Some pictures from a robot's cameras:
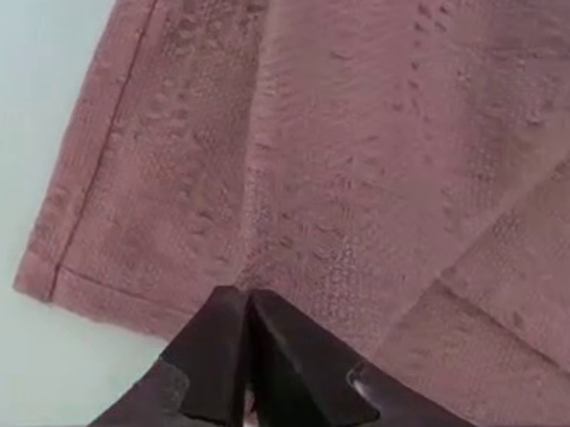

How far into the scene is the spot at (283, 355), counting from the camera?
7.9 centimeters.

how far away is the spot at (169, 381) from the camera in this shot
6.7 centimeters.

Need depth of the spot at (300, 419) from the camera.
7.1 centimeters.

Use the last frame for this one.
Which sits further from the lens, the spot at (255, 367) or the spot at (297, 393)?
The spot at (255, 367).

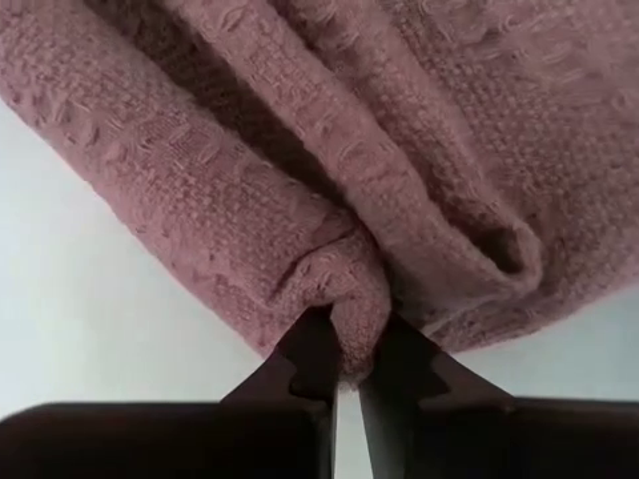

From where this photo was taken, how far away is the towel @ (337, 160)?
9.4 centimeters.

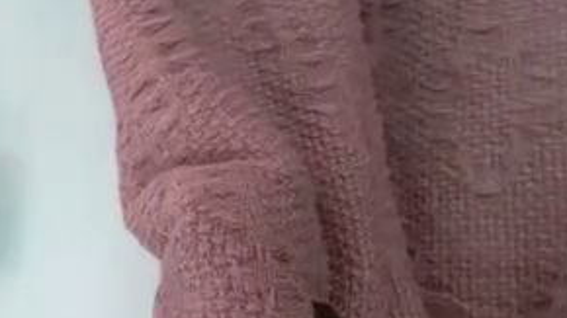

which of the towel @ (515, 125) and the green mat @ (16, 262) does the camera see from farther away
The green mat.

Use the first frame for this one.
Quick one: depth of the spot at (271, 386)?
8.6 centimeters.

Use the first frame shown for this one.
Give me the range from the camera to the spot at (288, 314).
9.3 centimeters.

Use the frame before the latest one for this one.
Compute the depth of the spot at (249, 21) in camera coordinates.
8.9 centimeters.

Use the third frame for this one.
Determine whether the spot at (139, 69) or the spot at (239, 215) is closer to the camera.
The spot at (239, 215).

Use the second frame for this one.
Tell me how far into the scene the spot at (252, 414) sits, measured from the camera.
3.4 centimeters.

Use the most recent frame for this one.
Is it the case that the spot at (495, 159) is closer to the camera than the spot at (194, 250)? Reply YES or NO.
NO.

